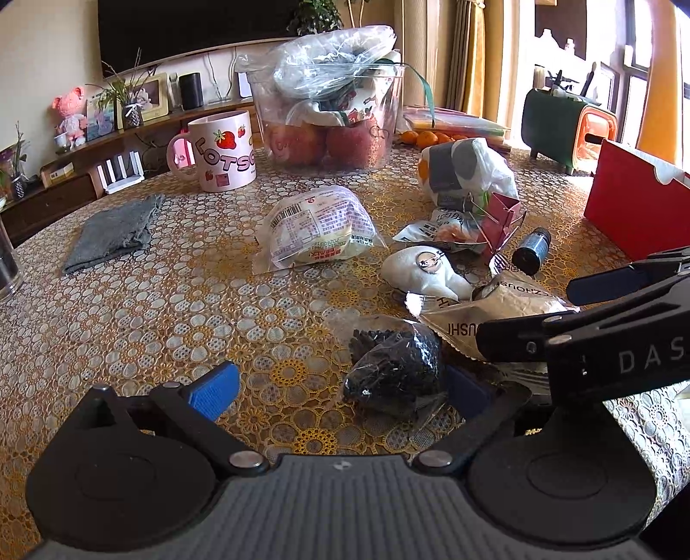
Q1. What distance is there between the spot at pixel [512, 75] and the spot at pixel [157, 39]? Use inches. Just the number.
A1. 76.0

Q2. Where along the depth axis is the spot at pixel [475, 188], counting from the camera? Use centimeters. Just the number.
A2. 25.5

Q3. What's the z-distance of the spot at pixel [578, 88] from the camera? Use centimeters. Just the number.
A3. 141.6

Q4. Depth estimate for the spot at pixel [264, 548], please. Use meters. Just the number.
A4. 0.037

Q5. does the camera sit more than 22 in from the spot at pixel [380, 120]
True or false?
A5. False.

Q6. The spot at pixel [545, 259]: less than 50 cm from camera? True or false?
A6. True.

